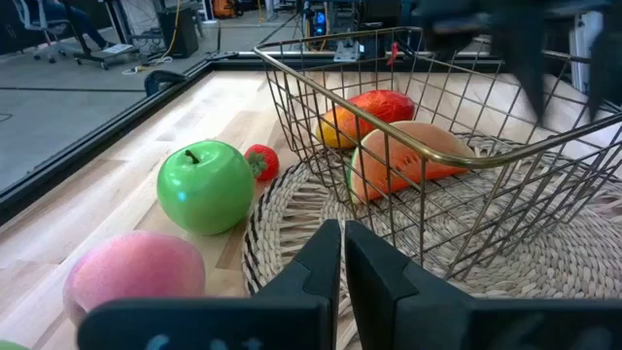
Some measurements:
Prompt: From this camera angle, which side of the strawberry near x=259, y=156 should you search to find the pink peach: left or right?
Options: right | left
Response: left

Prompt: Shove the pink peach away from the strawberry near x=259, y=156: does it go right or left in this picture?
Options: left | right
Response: left

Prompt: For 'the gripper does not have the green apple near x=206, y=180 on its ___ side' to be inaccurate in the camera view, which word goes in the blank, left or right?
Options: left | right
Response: left

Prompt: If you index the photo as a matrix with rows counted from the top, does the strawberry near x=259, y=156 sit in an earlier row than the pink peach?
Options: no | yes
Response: yes

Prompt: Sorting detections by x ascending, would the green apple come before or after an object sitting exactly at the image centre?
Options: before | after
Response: before

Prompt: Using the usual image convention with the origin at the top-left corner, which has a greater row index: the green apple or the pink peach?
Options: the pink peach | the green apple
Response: the pink peach

